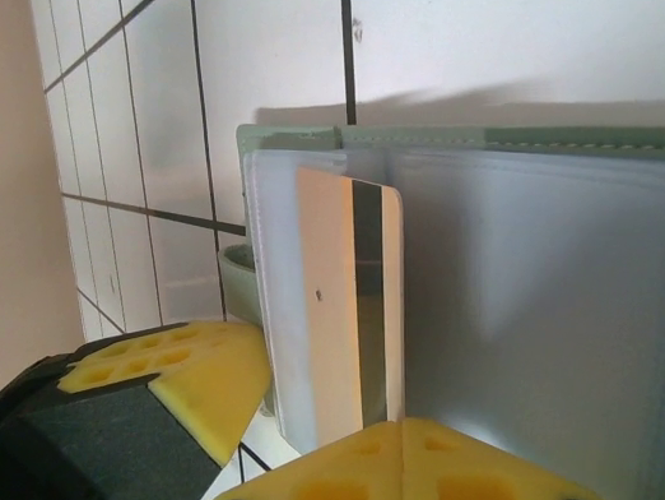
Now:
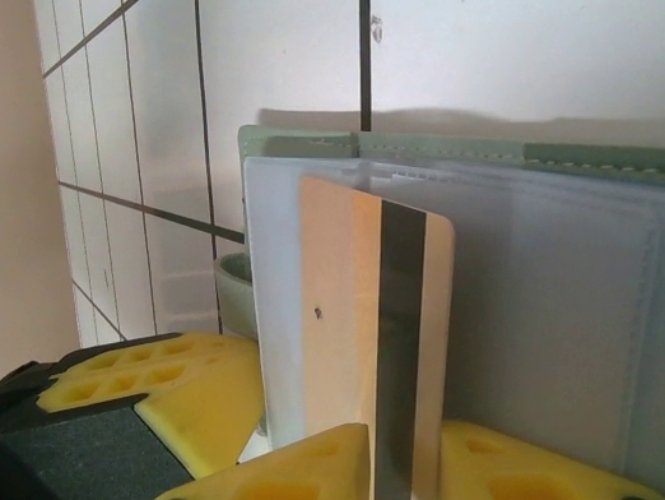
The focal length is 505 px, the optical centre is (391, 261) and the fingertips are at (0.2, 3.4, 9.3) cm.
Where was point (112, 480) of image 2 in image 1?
[130, 453]
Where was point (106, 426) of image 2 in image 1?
[122, 403]
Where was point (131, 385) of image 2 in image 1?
[144, 367]
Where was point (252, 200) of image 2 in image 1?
[254, 192]
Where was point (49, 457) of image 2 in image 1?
[71, 433]
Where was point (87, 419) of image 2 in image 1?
[105, 397]
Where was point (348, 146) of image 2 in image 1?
[332, 139]
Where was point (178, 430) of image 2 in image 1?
[189, 405]
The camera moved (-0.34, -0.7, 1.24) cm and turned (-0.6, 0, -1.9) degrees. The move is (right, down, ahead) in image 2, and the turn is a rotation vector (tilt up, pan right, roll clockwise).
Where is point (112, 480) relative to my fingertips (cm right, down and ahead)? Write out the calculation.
Same point in image 1: (130, 453)
Lens distortion: small
With the camera's turn undone = (130, 453) rotated by (0.6, 0, 1.9) degrees = (125, 438)
Parallax in y = 438 - 480 = -42 px
Pixels from centre = 438 - 261 = 177 px
Depth = (focal length * move down - pixels from centre * move ahead) / parallax = (505 * (-0.7) - 177 * 1.24) / (-42) = (-353.5 - 219.48) / (-42) = -572.98 / (-42) = 13.6 cm
Right of the camera = (x - centre x) * depth / focal length = (112 - 391) * 13.6 / 505 = -7.5 cm
Down from the camera = (y - centre y) * depth / focal length = (480 - 261) * 13.6 / 505 = 5.9 cm
Offset = (right, down, depth) - fingertips = (-7.5, 5.9, 13.6) - (0.2, 3.4, 9.3) = (-7.7, 2.5, 4.3) cm
Would closing now pinch that exact spot? no
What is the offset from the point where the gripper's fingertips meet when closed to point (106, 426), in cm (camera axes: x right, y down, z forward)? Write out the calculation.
Same point in image 1: (122, 403)
Lens distortion: small
With the camera's turn undone = (122, 403) rotated by (0.6, 0, 1.9) degrees = (118, 388)
Parallax in y = 388 - 426 = -38 px
Pixels from centre = 388 - 261 = 127 px
Depth = (focal length * move down - pixels from centre * move ahead) / parallax = (505 * (-0.7) - 127 * 1.24) / (-38) = (-353.5 - 157.48) / (-38) = -510.98 / (-38) = 13.4 cm
Right of the camera = (x - centre x) * depth / focal length = (106 - 391) * 13.4 / 505 = -7.6 cm
Down from the camera = (y - centre y) * depth / focal length = (426 - 261) * 13.4 / 505 = 4.4 cm
Offset = (right, down, depth) - fingertips = (-7.6, 4.4, 13.4) - (0.2, 3.4, 9.3) = (-7.8, 1.0, 4.1) cm
Would closing now pinch that exact spot? no
